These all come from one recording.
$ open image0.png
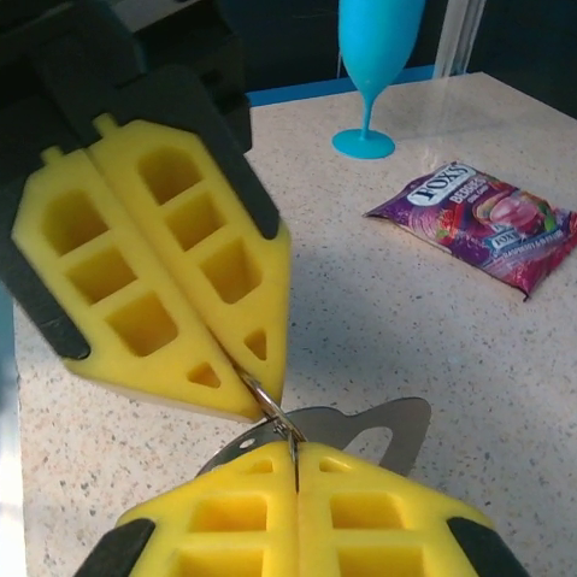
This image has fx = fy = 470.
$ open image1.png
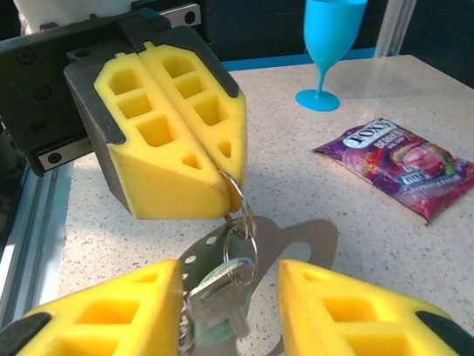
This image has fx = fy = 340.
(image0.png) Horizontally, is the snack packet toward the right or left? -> right
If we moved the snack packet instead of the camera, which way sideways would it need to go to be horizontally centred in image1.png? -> left
